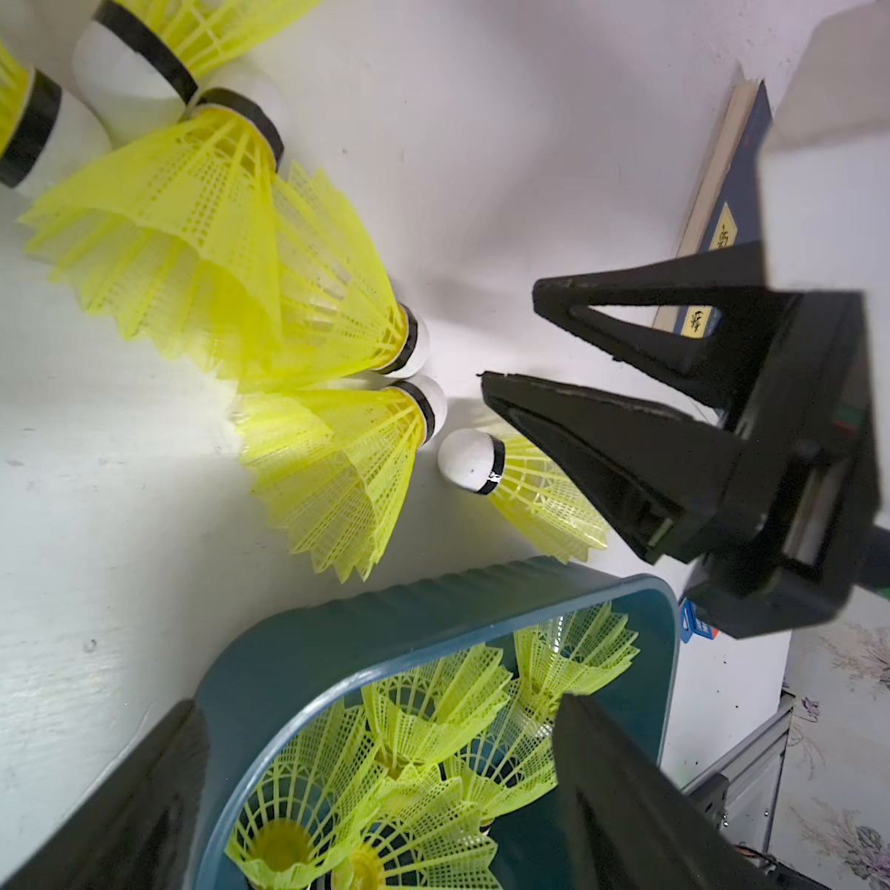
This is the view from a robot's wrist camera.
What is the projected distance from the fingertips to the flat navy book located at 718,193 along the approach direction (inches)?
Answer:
Approx. 11.3 inches
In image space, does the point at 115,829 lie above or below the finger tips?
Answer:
Below
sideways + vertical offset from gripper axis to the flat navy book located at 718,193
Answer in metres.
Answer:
Right 0.211 metres and up 0.075 metres
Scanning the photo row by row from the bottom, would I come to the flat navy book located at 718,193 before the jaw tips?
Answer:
No
